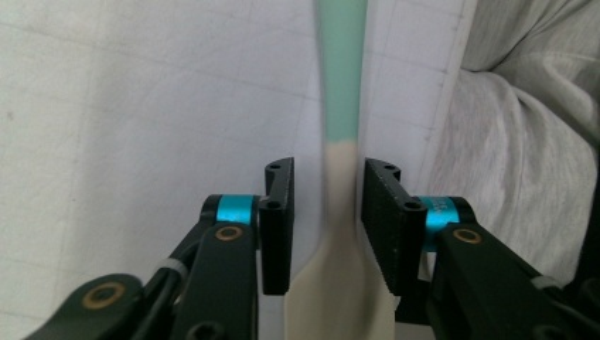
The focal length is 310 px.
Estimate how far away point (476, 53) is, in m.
0.209
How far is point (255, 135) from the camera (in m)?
0.107
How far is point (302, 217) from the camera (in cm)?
10.7
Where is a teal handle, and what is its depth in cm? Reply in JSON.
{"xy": [343, 85], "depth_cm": 10.6}
